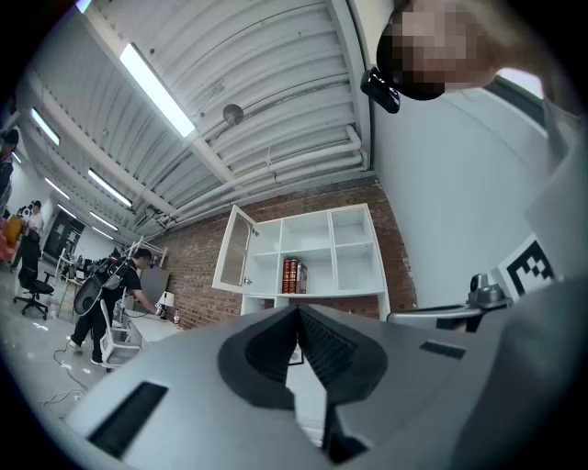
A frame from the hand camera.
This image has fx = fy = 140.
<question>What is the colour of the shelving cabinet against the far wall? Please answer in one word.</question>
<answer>White</answer>
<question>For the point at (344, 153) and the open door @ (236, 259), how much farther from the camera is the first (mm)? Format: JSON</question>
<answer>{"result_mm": 352}</answer>
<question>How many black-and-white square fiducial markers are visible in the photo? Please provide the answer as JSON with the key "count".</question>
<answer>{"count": 1}</answer>
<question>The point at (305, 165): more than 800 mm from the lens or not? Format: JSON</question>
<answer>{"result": true}</answer>
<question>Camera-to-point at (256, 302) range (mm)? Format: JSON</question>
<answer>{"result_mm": 1094}</answer>
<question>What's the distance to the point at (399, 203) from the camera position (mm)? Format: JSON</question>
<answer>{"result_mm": 1028}</answer>
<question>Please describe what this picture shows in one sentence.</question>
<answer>A wide-angle view from above a gripper shows an indoor workspace with a cabinet standing before a brick wall, people nearby, and long lights on a corrugated ceiling.</answer>
